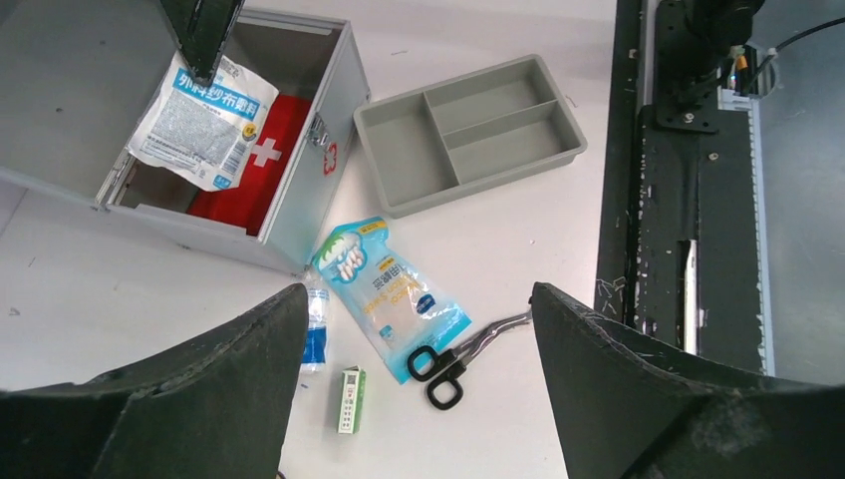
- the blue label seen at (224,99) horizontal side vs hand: left
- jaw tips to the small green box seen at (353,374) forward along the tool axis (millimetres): 78
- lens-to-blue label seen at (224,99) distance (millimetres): 342
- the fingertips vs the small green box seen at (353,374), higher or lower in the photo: higher
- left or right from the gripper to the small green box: left
